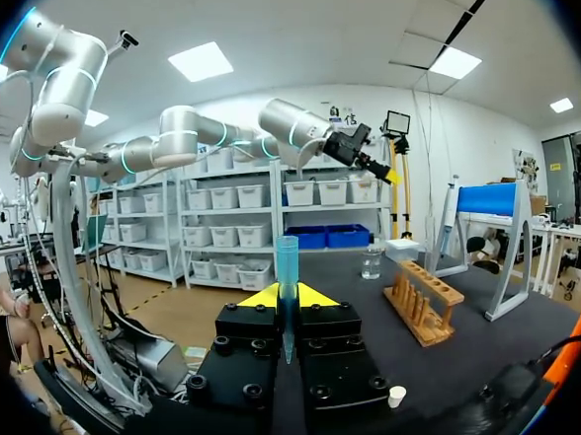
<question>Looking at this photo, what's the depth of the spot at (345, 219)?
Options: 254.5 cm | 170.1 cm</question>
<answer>254.5 cm</answer>
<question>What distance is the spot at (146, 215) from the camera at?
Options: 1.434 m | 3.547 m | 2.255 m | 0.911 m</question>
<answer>2.255 m</answer>
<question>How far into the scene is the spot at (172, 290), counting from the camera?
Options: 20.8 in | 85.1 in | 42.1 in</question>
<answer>85.1 in</answer>
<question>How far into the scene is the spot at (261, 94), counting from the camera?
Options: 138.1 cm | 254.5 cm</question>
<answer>254.5 cm</answer>
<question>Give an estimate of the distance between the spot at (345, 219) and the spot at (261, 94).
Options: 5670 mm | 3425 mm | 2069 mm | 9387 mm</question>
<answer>2069 mm</answer>
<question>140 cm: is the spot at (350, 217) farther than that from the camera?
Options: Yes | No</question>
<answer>Yes</answer>
